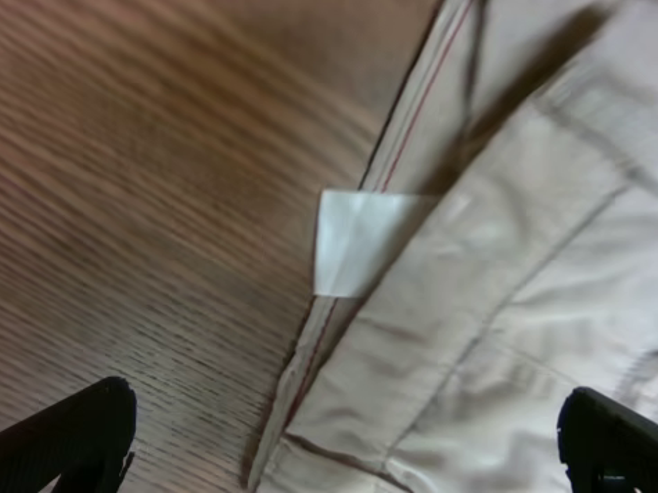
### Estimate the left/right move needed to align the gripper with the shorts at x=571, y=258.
right by 3.3 inches

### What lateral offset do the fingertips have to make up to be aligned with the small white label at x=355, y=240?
right by 0.1 inches

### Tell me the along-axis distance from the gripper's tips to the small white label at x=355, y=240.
2.9 inches

